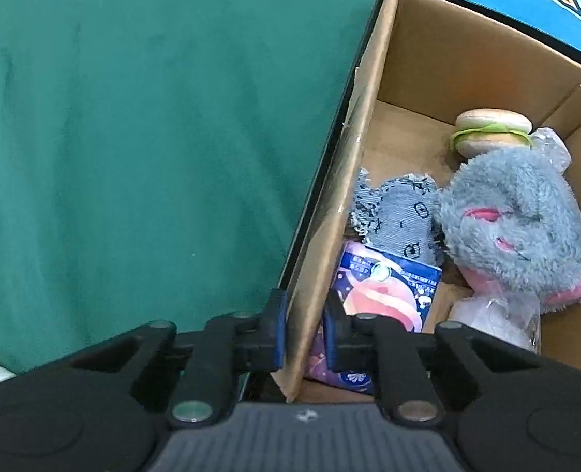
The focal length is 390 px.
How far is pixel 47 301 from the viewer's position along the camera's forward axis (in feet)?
0.671

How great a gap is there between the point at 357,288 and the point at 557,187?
0.104 metres

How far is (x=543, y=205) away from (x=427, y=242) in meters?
0.063

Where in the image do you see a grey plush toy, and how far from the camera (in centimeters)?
[522, 223], 14.8 centimeters

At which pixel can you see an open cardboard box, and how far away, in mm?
(465,42), 164 mm

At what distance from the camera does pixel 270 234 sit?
0.719 ft

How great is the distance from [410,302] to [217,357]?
0.110 m

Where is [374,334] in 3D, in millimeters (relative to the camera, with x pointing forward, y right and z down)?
(95, 21, 26)

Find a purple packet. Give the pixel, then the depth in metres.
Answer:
(382, 296), 0.166 metres

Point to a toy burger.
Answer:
[490, 131]

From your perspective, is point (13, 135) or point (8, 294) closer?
point (8, 294)

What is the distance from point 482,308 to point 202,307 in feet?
0.469

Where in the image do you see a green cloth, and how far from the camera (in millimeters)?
(102, 119), 243 millimeters

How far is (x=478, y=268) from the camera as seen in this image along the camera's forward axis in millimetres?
157

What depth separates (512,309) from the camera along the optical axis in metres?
0.146

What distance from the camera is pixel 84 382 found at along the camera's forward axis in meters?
0.064

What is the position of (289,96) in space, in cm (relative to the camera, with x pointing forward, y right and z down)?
(24.6, -0.1, -9.3)

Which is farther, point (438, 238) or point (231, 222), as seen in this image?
point (231, 222)

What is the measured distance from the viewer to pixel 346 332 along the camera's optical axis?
0.102 meters

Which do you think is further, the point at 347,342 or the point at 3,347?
the point at 3,347

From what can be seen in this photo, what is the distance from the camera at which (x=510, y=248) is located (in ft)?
0.478

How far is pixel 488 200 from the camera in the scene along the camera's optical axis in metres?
0.164
